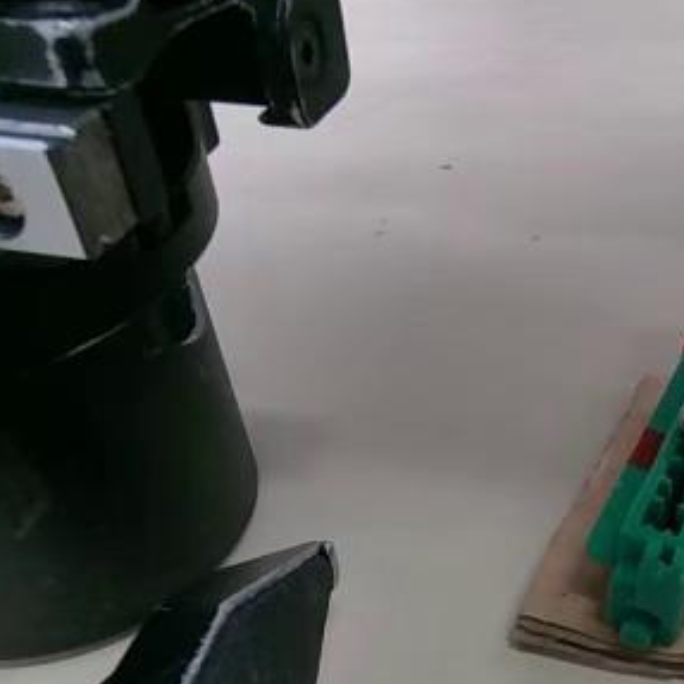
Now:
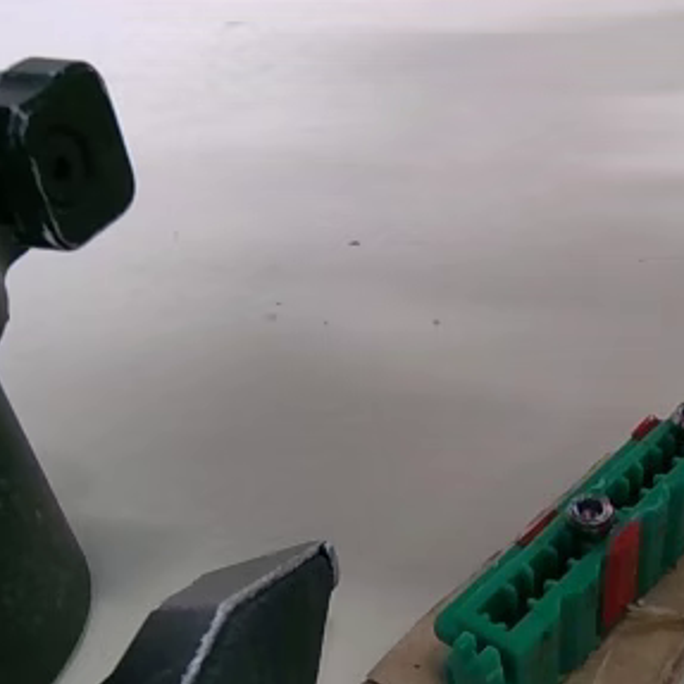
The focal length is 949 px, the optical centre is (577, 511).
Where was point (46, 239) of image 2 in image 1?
[292, 117]
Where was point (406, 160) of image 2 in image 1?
[484, 91]
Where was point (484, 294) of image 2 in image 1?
[577, 212]
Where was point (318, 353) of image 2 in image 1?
[429, 266]
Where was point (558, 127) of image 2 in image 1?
[625, 60]
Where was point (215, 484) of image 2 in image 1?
[354, 379]
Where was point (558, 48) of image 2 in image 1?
out of view
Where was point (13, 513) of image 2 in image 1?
[211, 385]
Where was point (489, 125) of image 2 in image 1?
[558, 58]
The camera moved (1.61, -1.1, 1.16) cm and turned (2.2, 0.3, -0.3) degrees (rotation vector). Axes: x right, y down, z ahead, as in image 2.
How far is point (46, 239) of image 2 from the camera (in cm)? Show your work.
Match in image 1: (292, 117)
Lens distortion: small
With the camera's turn undone = (292, 117) rotated by (-2.2, -0.3, 0.3) degrees = (293, 157)
Parallax in x = 293 - 46 = 247 px
Pixels from centre = 293 - 577 = -284 px
Depth = (focal length · move right - pixels from centre · move ahead) / parallax = (949 · 1.61 - (-284) · 1.16) / 247 = (1527.89 - (-329.44)) / 247 = 1857.33 / 247 = 7.5 cm
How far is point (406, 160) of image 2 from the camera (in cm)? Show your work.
Match in image 1: (484, 91)
Lens distortion: small
With the camera's turn undone = (484, 91) rotated by (-2.2, -0.3, 0.3) degrees = (483, 133)
Parallax in x = 483 - 406 = 77 px
Pixels from centre = 483 - 577 = -94 px
Depth = (focal length · move right - pixels from centre · move ahead) / parallax = (949 · 1.61 - (-94) · 1.16) / 77 = (1527.89 - (-109.04)) / 77 = 1636.93 / 77 = 21.3 cm
